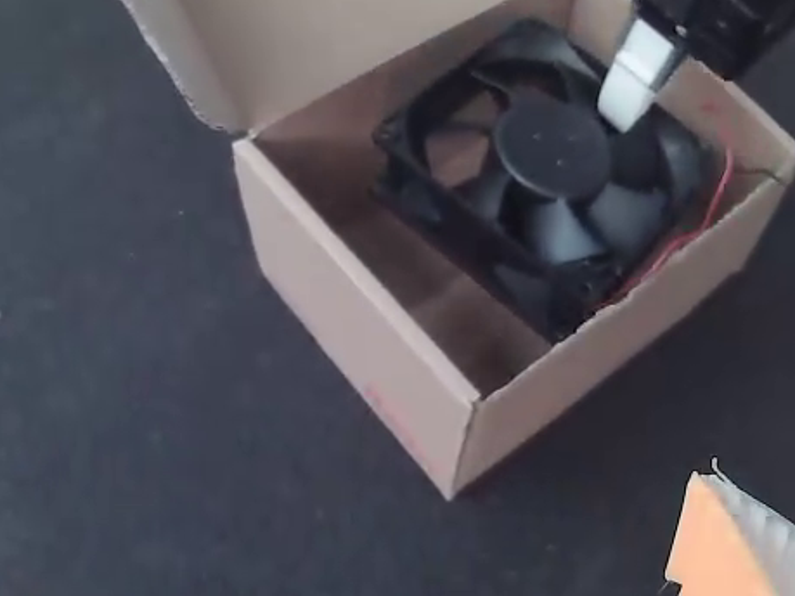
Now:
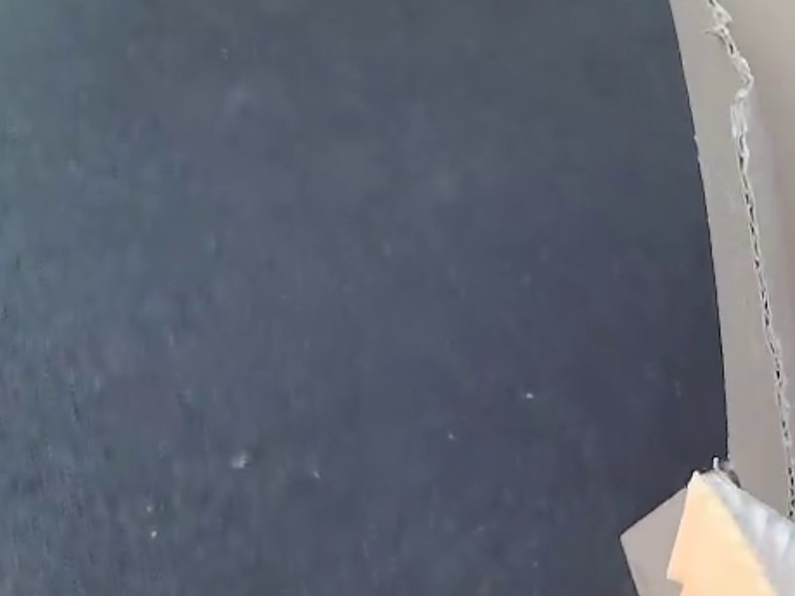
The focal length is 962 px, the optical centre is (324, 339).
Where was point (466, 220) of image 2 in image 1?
[111, 120]
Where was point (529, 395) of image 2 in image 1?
[178, 207]
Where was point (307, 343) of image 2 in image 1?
[23, 229]
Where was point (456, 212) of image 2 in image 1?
[103, 118]
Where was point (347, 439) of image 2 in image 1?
[62, 275]
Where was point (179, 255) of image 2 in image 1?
out of view
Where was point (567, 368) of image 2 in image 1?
[201, 182]
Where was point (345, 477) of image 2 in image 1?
[67, 298]
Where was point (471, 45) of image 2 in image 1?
[96, 17]
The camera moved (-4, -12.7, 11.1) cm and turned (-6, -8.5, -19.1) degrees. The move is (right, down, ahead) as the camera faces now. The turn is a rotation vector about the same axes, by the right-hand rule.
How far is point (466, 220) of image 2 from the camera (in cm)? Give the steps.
Same point in image 1: (111, 120)
Lens distortion: too large to triangulate
Estimated depth ~ 32.5 cm
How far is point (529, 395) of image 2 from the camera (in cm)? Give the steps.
Same point in image 1: (178, 207)
Lens distortion: small
Without the rotation = (178, 207) rotated by (6, 8.5, 19.1) degrees = (386, 88)
Disparity in y = 88 - 395 = -307 px
Pixels from centre = 88 - 339 = -251 px
Depth = (focal length * move down - pixels from centre * move ahead) / disparity = (962 * (-12.7) - (-251) * 11.1) / (-307) = (-12217.4 - (-2786.1)) / (-307) = -9431.3 / (-307) = 30.7 cm
